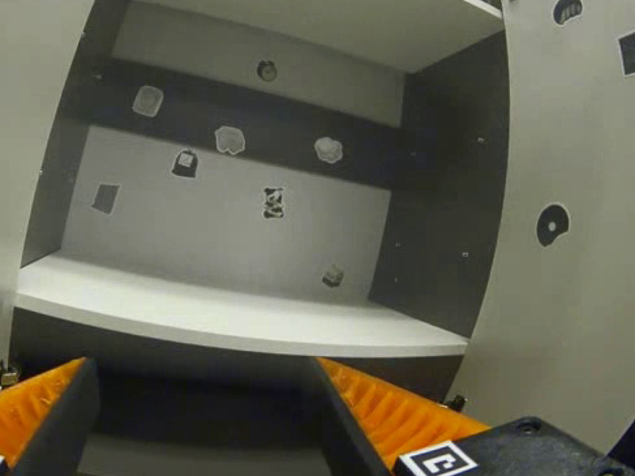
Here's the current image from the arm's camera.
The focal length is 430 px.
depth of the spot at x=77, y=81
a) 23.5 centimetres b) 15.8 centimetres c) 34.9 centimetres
c
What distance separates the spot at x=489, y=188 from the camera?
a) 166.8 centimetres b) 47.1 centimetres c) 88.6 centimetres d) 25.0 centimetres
b
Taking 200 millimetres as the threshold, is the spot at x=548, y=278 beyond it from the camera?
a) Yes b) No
a
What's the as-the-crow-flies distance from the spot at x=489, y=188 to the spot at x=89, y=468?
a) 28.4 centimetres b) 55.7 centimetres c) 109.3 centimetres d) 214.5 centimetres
b
